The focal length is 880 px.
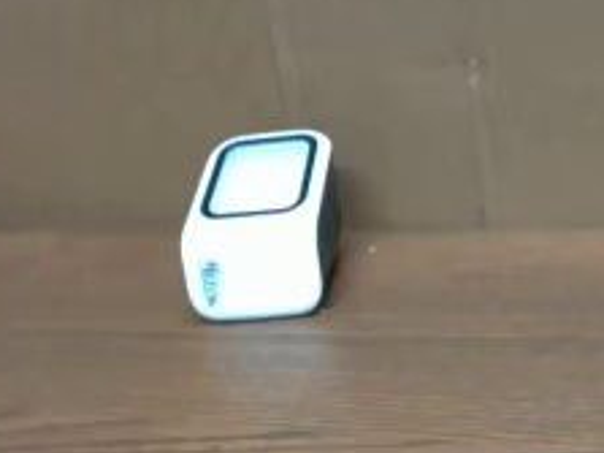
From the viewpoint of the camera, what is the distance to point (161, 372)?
0.542 metres

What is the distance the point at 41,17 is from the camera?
749 millimetres

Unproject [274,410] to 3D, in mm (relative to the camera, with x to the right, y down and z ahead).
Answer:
(-13, 99, 478)

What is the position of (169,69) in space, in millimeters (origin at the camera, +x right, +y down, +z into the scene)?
(-100, -123, 716)

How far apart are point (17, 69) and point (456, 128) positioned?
0.381 m

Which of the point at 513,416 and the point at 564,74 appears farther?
the point at 564,74

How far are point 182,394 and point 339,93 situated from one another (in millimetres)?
263

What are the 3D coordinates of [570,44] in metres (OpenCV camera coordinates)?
(0.181, -0.122, 0.574)

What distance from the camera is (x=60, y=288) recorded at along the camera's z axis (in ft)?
2.285

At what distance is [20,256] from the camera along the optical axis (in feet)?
2.553

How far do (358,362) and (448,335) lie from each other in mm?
56

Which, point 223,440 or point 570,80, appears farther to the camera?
point 570,80

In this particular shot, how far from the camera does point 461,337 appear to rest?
1.668ft

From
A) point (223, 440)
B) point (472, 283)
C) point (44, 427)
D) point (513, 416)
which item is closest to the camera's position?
point (513, 416)

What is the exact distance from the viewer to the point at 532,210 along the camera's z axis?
634 mm

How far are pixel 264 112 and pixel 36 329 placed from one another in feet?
0.749

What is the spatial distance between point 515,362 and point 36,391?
0.286 m

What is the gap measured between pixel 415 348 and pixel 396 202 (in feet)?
0.634

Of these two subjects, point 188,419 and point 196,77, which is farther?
point 196,77

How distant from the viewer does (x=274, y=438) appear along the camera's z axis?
1.487ft

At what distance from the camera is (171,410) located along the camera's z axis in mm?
500

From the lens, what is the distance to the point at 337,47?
2.125ft

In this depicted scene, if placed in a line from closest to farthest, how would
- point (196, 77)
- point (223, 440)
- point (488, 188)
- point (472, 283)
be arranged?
1. point (223, 440)
2. point (472, 283)
3. point (488, 188)
4. point (196, 77)
